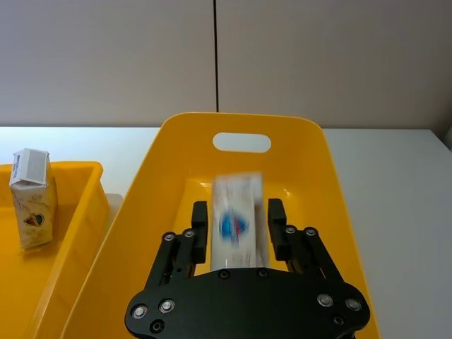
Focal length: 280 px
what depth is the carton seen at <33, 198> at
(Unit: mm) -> 295 millimetres
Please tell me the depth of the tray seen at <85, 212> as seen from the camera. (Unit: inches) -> 12.1 inches
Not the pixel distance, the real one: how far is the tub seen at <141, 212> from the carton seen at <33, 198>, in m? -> 0.121 metres
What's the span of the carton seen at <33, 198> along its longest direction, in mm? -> 119 millimetres
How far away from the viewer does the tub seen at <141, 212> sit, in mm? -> 285 millimetres
